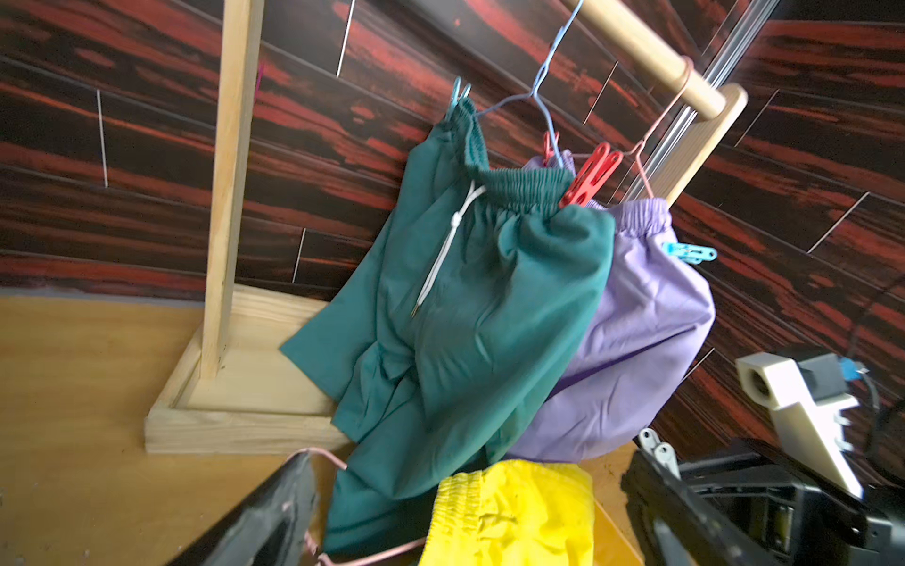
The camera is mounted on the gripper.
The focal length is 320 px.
In a coordinate system for this image where y increases upward, would the red clothespin near (604, 160) get a lower y value than the light blue clothespin near (693, 254)?
(1) no
(2) yes
Answer: (1)
From the camera's own point of view, is the light blue clothespin near (693, 254) toward its left or right?
(1) right
(2) left
Answer: (1)
Seen from the wrist camera, should the robot steer its gripper left or right to approach the light blue clothespin near (693, 254)?
(1) left
(2) right
Answer: (2)
